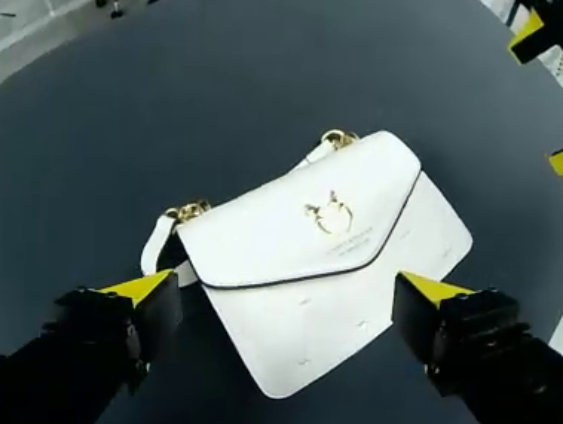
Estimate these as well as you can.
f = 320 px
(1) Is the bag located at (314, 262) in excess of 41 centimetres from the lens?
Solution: No
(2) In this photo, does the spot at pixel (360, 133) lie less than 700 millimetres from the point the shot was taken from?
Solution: Yes
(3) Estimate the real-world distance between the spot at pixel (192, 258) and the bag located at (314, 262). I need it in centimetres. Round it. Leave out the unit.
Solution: 8
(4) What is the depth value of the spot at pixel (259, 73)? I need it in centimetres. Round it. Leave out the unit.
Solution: 32
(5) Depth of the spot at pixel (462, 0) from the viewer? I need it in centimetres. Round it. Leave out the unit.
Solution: 48
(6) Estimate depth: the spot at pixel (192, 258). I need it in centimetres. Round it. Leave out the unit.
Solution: 20
